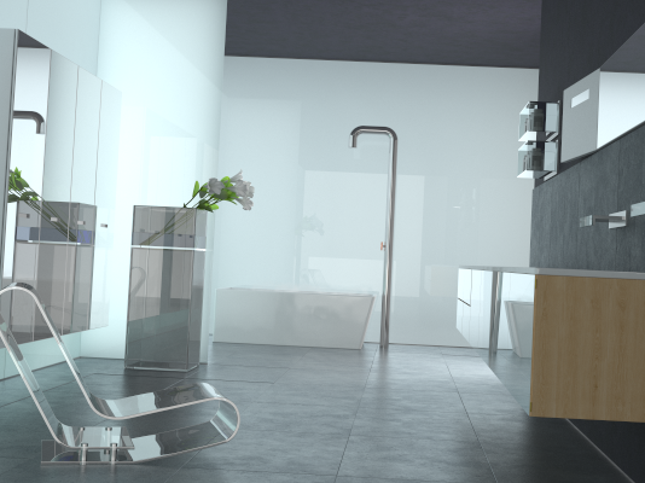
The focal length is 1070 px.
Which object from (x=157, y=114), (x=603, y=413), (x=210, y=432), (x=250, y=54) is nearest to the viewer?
(x=603, y=413)

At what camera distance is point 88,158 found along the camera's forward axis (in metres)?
9.28

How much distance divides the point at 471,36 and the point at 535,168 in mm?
4144

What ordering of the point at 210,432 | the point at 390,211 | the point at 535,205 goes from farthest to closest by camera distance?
the point at 390,211 > the point at 535,205 > the point at 210,432

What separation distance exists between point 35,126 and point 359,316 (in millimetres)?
6057

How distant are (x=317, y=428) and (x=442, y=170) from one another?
309 inches

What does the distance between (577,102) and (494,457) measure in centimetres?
263

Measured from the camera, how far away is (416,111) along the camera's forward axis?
14.3 metres

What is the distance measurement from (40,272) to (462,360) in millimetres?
5642

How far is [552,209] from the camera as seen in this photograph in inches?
349

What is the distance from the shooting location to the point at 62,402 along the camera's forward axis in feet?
24.8

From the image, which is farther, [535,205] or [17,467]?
[535,205]

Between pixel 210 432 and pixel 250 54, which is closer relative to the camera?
pixel 210 432

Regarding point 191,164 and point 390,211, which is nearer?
point 191,164

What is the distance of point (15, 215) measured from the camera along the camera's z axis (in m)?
7.63

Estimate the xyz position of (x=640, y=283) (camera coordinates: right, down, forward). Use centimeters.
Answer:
(119, 16, 397)

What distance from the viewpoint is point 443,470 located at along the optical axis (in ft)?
18.5

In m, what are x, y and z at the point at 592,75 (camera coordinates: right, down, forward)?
(1.78, -1.10, 6.97)

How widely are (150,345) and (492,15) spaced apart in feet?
16.5

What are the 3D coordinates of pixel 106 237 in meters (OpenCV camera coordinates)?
(-1.98, -0.04, 9.97)

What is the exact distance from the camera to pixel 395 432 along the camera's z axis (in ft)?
22.4

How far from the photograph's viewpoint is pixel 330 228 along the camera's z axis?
14.4m

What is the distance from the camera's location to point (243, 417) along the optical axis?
23.7ft
